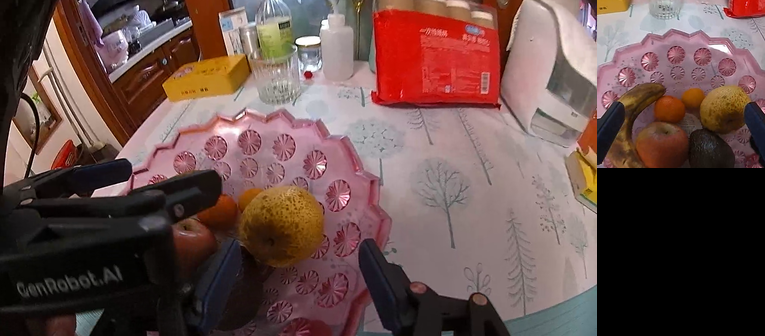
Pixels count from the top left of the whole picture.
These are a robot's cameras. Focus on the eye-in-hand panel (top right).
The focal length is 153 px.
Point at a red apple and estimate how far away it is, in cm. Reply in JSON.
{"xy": [662, 148], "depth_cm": 14.8}
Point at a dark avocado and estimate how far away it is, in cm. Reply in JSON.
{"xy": [711, 156], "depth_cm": 14.7}
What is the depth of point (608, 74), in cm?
19.7
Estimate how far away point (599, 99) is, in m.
0.179
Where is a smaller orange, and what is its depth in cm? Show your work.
Location: (693, 97)
Edges: (692, 88), (694, 109)
Size in pixels = √((694 − 692)² + (109 − 88)²) = 21 px
True size ≈ 3.1 cm
Depth = focal length × true size ÷ size in pixels = 153 × 3.1 ÷ 21 = 22.6 cm
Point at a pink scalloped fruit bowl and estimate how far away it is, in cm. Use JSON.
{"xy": [708, 39], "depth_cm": 24.2}
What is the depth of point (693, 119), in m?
0.227
